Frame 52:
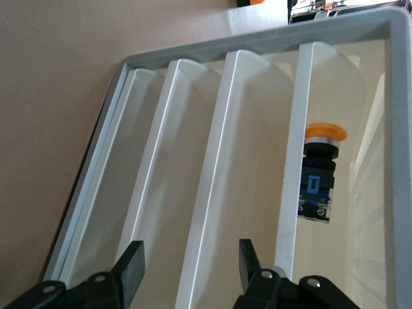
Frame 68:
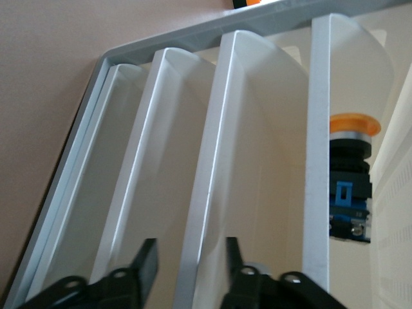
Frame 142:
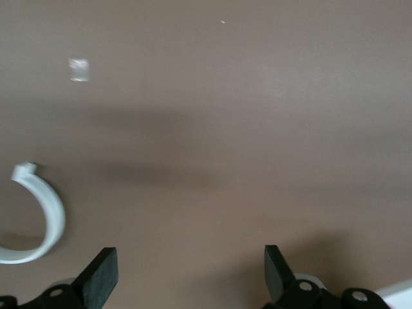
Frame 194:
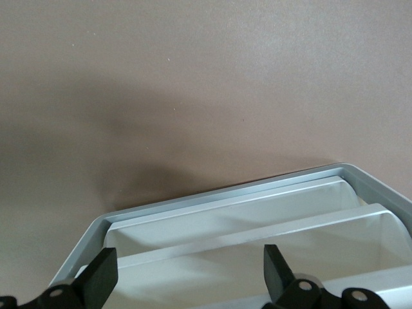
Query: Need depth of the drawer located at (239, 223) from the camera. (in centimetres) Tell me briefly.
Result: 25.0 cm.
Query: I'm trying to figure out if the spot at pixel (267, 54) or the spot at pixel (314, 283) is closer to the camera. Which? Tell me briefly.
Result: The spot at pixel (314, 283) is closest.
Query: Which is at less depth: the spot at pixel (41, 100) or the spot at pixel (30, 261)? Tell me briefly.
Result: The spot at pixel (41, 100).
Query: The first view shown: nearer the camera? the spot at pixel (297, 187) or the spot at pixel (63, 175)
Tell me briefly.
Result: The closer one is the spot at pixel (297, 187).
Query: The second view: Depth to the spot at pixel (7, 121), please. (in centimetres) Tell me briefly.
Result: I'd say 19.1 cm.
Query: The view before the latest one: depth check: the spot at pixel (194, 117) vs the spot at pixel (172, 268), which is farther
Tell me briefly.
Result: The spot at pixel (172, 268) is further.
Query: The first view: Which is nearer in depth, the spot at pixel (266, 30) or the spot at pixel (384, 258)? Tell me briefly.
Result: the spot at pixel (384, 258)
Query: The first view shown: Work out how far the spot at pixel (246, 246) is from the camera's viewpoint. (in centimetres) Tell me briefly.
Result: 14.3 cm, roughly.
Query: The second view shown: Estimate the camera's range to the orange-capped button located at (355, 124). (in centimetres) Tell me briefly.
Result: Estimated at 15.8 cm.
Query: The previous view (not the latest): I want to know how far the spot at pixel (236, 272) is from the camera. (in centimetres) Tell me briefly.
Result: 44.0 cm, roughly.
